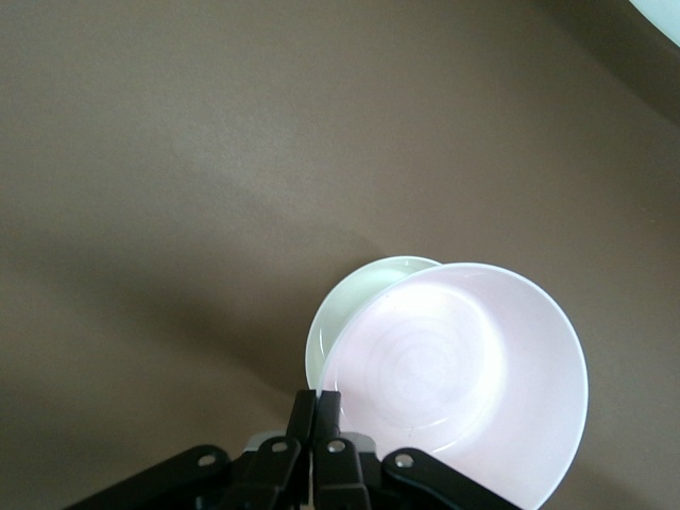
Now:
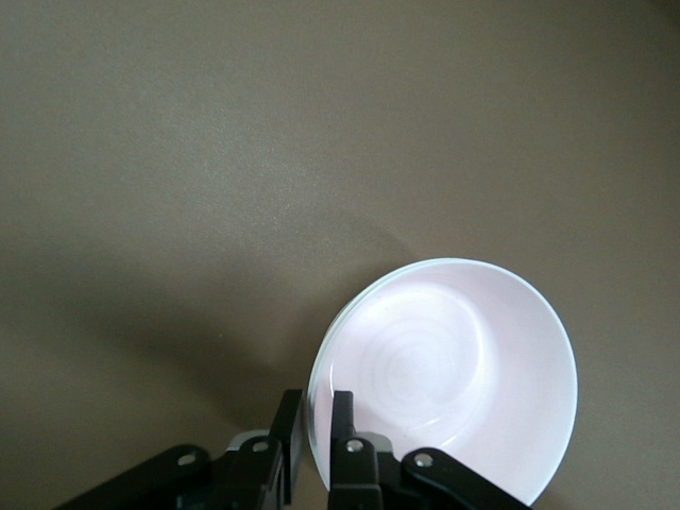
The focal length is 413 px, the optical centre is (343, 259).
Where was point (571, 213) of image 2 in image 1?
[506, 208]
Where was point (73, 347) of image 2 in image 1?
[146, 333]
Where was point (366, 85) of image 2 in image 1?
[342, 125]
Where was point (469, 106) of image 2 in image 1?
[422, 133]
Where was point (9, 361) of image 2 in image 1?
[104, 344]
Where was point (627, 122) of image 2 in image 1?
[549, 134]
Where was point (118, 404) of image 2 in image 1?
[180, 370]
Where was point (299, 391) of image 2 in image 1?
on the gripper
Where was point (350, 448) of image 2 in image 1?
on the gripper
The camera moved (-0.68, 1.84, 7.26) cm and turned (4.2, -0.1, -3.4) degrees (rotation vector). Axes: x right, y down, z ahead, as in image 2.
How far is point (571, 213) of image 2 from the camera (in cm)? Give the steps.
In image 1: (506, 208)
Lens distortion: small
Without the rotation = (506, 208) rotated by (-4.2, 0.1, 3.4) degrees = (508, 248)
Disparity in x = 508 - 571 = -63 px
Pixels from centre = 508 - 343 = 165 px
Depth = (focal length × move right - pixels from centre × move ahead) / disparity = (413 × (-0.68) - 165 × 7.26) / (-63) = (-280.84 - 1197.9) / (-63) = -1478.74 / (-63) = 23.5 cm
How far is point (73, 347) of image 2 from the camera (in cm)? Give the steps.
In image 1: (146, 333)
Lens distortion: small
Without the rotation = (146, 333) rotated by (-4.2, 0.1, 3.4) degrees = (139, 353)
Disparity in x = 139 - 73 = 66 px
Pixels from centre = 139 - 343 = -204 px
Depth = (focal length × move right - pixels from centre × move ahead) / disparity = (413 × (-0.68) - (-204) × 7.26) / 66 = (-280.84 - (-1481.04)) / 66 = 1200.2 / 66 = 18.2 cm
